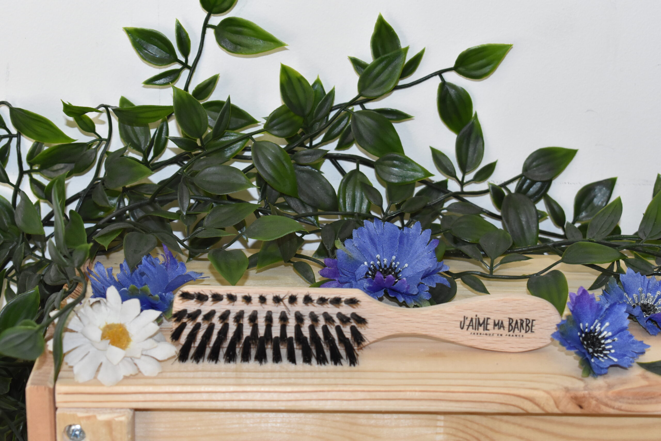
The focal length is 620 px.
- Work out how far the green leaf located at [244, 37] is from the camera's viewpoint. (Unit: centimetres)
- I'd say 33.6 centimetres.
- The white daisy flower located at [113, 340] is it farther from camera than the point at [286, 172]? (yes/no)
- No.
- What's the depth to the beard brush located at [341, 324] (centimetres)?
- That's 27.5 centimetres.
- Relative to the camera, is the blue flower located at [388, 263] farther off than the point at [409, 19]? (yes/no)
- No.
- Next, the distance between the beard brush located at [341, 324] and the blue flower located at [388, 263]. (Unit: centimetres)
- The distance is about 4.0 centimetres.
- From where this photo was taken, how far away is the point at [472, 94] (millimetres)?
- Estimated at 366 millimetres.
